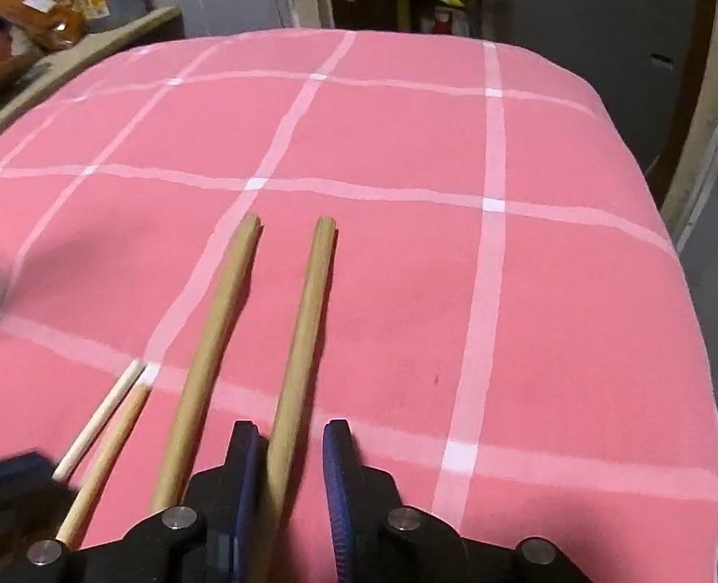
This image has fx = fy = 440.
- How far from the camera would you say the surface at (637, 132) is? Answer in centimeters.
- 93.0 cm
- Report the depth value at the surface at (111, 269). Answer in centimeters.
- 16.9 cm
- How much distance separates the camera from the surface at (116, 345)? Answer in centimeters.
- 14.4 cm
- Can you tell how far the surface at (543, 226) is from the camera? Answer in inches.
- 6.7 in
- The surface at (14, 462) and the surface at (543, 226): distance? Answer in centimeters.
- 21.1 cm
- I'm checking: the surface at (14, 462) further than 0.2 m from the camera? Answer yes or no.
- no
